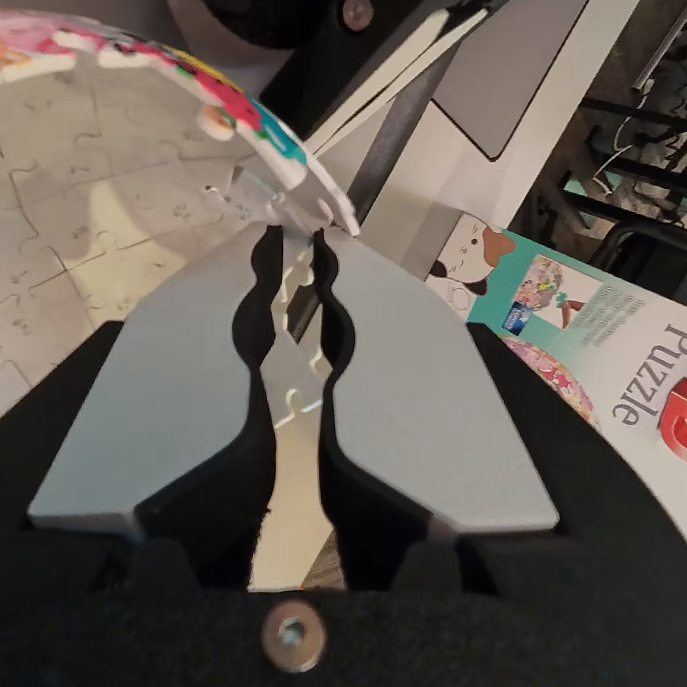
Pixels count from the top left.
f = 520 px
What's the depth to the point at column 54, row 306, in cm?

14.8 centimeters

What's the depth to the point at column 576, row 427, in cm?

8.1 centimeters

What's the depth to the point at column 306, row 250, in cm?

12.4 centimeters

